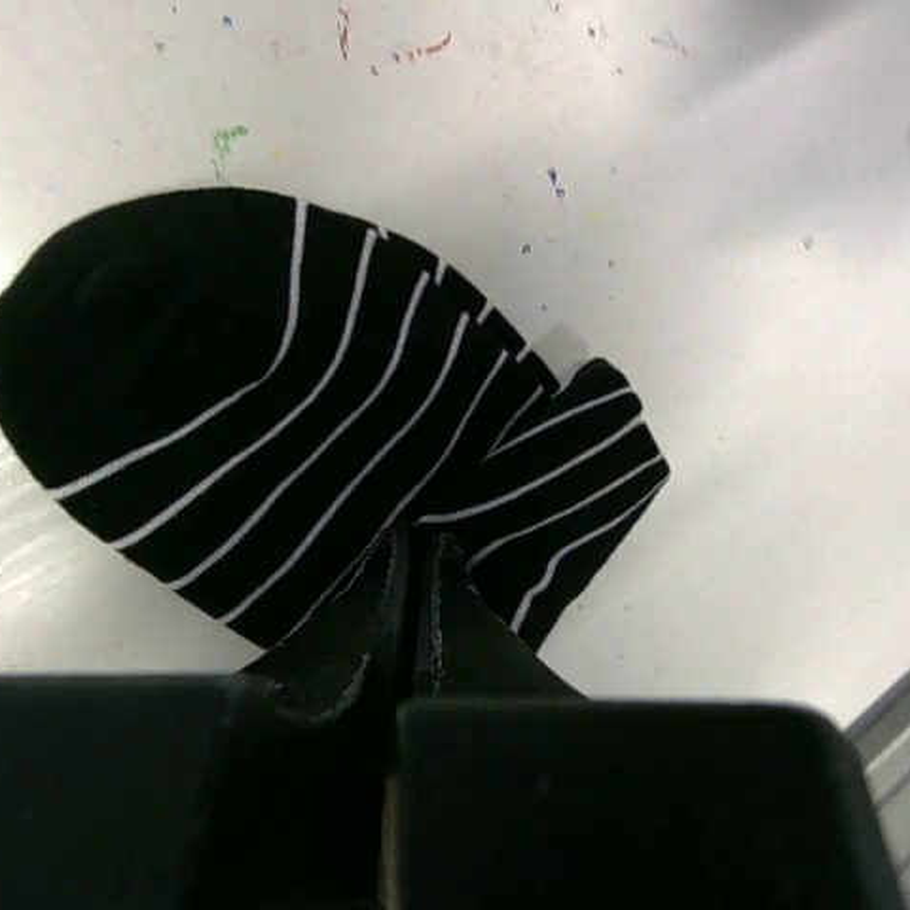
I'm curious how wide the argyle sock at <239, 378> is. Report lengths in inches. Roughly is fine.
about 3 in

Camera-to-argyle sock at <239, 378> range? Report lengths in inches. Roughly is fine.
about 5 in

